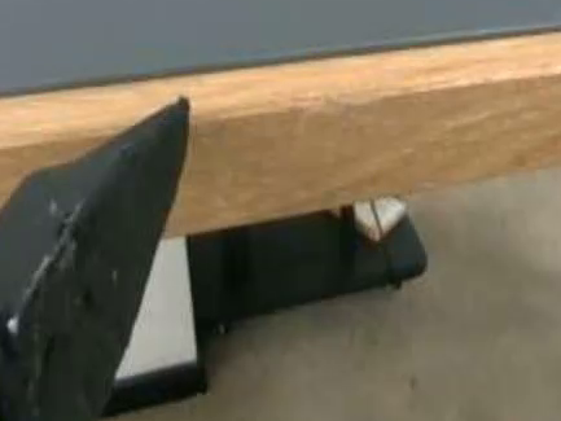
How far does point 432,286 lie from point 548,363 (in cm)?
25.2

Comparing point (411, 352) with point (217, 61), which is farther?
point (411, 352)

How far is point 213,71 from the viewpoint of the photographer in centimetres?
14.9

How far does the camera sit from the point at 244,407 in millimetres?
1085

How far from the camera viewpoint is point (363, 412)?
106.1 cm

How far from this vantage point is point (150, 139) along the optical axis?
117 mm

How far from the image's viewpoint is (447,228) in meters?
1.36

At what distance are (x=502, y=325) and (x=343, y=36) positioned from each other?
1110 millimetres

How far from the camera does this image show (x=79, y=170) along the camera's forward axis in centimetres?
10.6

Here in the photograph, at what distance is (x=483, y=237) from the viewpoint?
4.382 feet

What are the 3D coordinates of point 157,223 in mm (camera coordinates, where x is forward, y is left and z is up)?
(119, 22, -1)

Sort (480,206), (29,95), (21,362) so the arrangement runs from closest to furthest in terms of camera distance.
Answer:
(21,362), (29,95), (480,206)

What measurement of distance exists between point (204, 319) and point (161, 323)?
0.380ft

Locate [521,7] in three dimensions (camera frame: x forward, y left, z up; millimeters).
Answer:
(167, -68, 43)

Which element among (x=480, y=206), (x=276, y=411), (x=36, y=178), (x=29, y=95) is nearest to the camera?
(x=36, y=178)

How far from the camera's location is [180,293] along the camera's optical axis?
1.06 meters

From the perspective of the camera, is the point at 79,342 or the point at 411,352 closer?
the point at 79,342

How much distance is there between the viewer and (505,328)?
3.812ft

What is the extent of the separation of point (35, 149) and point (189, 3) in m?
0.05

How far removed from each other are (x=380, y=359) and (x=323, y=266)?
0.19 metres

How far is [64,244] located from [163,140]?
0.03m

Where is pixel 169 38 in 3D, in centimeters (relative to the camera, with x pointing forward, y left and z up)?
(15.6, 2.6, 3.2)

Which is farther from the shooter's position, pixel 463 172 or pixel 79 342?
pixel 463 172
